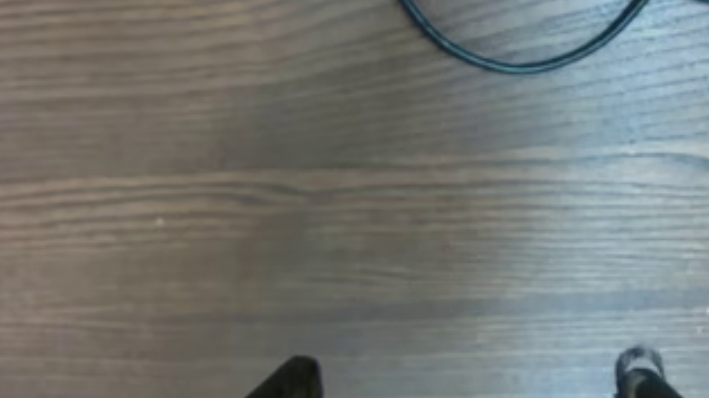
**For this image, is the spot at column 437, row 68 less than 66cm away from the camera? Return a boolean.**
True

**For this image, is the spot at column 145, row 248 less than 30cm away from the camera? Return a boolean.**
False

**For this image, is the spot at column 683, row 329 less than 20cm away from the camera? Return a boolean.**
False

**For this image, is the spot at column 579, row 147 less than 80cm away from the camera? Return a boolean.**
True

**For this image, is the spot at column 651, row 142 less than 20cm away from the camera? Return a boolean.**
False

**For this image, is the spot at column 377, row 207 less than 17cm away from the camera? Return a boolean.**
False

